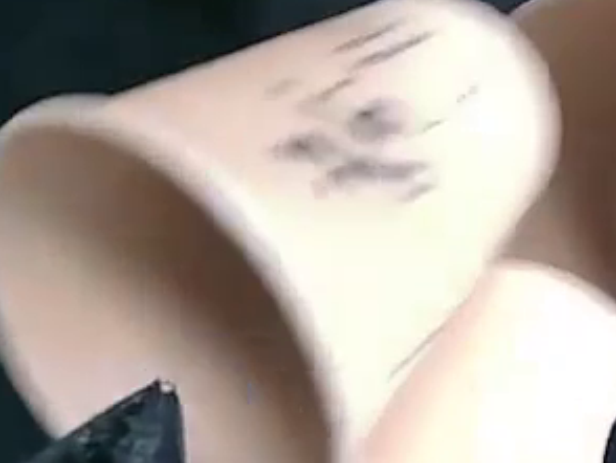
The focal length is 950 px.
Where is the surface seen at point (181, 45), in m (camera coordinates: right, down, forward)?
(-0.026, -0.038, 0.195)

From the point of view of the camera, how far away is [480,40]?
16.1 centimetres

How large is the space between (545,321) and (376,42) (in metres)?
0.057

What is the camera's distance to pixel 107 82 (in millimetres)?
183

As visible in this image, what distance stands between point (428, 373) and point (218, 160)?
0.207ft

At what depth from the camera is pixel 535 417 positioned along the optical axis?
0.508ft

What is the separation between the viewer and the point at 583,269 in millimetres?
238

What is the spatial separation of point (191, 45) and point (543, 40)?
75mm

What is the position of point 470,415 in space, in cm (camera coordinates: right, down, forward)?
(2.6, 2.9, 15.1)

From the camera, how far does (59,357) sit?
0.504 ft

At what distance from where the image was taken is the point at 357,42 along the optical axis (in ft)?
0.476

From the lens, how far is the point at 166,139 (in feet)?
0.360

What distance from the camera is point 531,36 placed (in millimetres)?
211

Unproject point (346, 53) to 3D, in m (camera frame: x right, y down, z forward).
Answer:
(0.006, -0.026, 0.142)

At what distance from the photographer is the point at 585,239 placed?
23.8 centimetres
